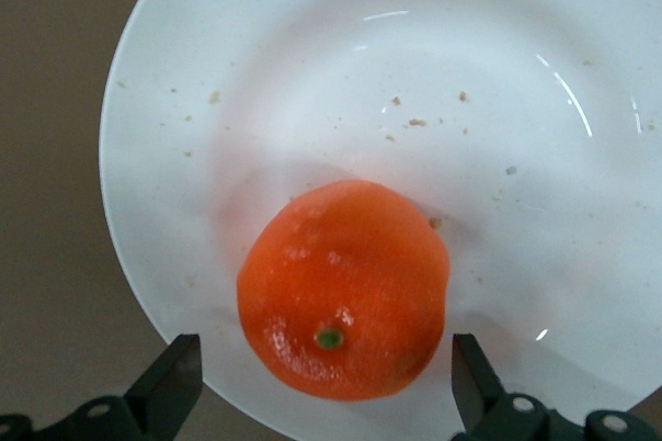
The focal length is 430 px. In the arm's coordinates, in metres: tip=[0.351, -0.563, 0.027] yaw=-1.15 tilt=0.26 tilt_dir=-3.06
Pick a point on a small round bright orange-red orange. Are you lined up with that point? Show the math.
Small round bright orange-red orange: pixel (342, 287)
Going straight down, the gripper lands at: (327, 343)
Error right in the image ≈ 0.010 m
Error up in the image ≈ 0.042 m
Image right, in the arm's axes = (cos(yaw), sin(yaw)) = (cos(-1.15), sin(-1.15)) = (0.408, -0.913)
Image up, in the arm's axes = (-sin(yaw), cos(yaw)) = (0.913, 0.408)
Move = error right * image right + error up * image up = 0.010 * (0.408, -0.913) + 0.042 * (0.913, 0.408) = (0.042, 0.008) m
Goal = tip + move = (0.351, -0.563) + (0.042, 0.008) = (0.393, -0.555) m
Distance to move = sqrt(0.042^2 + 0.008^2) = 0.043 m
Lined up (within 0.02 m)? 0.043 >= 0.02, so no
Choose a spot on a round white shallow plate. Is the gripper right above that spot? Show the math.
Round white shallow plate: pixel (329, 57)
Going straight down, the gripper lands at: (327, 343)
Error right in the image ≈ 0.001 m
Error up in the image ≈ 0.105 m
Image right, in the arm's axes = (cos(yaw), sin(yaw)) = (cos(-1.15), sin(-1.15)) = (0.408, -0.913)
Image up, in the arm's axes = (-sin(yaw), cos(yaw)) = (0.913, 0.408)
Move = error right * image right + error up * image up = 0.001 * (0.408, -0.913) + 0.105 * (0.913, 0.408) = (0.096, 0.042) m
Goal = tip + move = (0.351, -0.563) + (0.096, 0.042) = (0.447, -0.521) m
Distance to move = sqrt(0.096^2 + 0.042^2) = 0.105 m
Lined up (within 0.02 m)? 0.105 >= 0.02, so no
